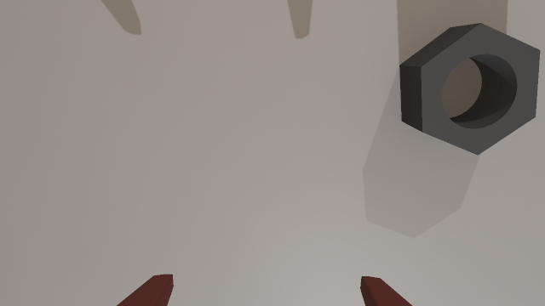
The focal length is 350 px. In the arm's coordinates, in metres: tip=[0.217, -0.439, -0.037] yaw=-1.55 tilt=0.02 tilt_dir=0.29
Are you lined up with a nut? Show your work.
Nut: pixel (495, 99)
Going straight down, the gripper lands at: (269, 194)
Gap right in the picture: about 0.083 m
Gap up in the picture: about 0.043 m
Picture right, in the arm's axes = (cos(yaw), sin(yaw)) = (cos(-1.55), sin(-1.55)) = (0.021, -1.000)
Picture up, in the arm's axes = (-sin(yaw), cos(yaw)) = (1.000, 0.021)
Move = gap right * picture right + gap up * picture up = 0.083 * (0.021, -1.000) + 0.043 * (1.000, 0.021) = (0.045, -0.082) m
Target = tip + move = (0.217, -0.439) + (0.045, -0.082) = (0.262, -0.521) m
Length of the move = sqrt(0.045^2 + (-0.082)^2) = 0.094 m
Lined up (within 0.02 m)? 0.094 >= 0.02, so no
